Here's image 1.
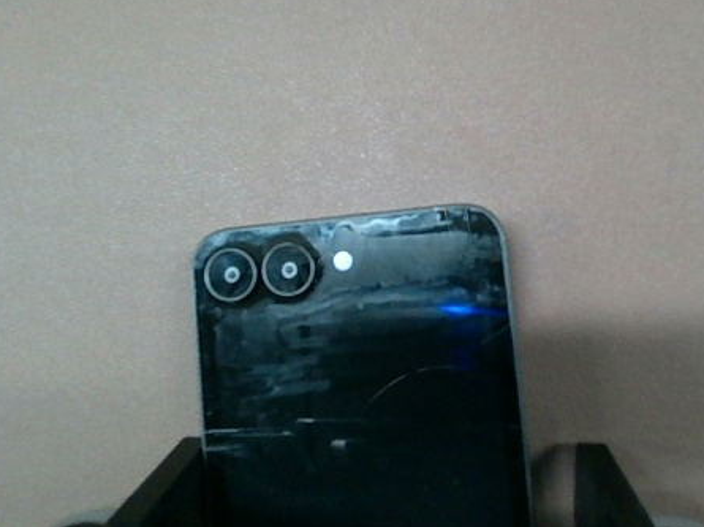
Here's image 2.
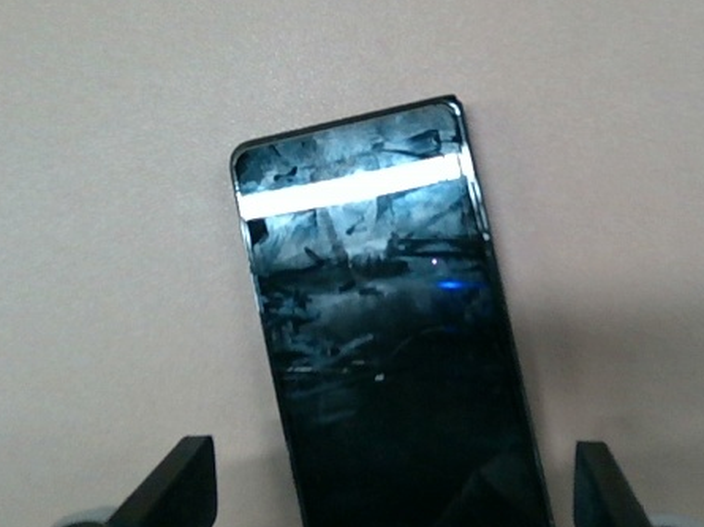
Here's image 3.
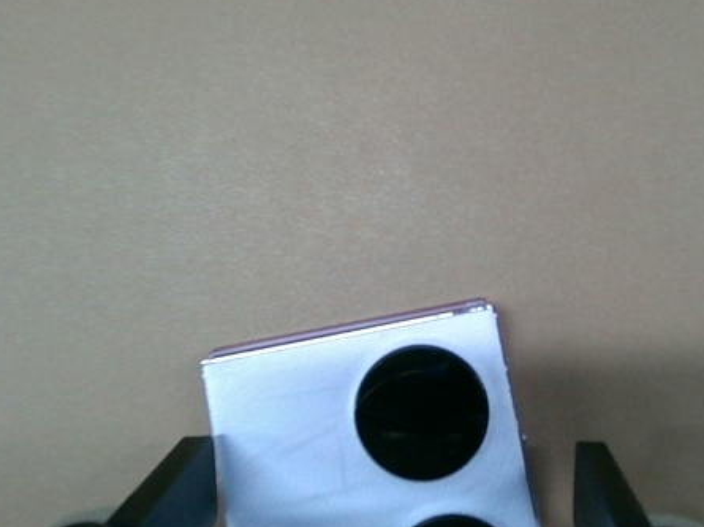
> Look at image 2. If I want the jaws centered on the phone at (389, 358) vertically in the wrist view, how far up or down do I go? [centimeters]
up 2.3
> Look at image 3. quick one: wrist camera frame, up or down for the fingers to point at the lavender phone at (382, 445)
up
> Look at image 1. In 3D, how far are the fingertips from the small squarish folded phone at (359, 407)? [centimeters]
3.9
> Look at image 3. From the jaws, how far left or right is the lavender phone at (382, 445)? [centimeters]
left 0.3
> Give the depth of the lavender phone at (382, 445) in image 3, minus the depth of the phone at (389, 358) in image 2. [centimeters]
-3.1
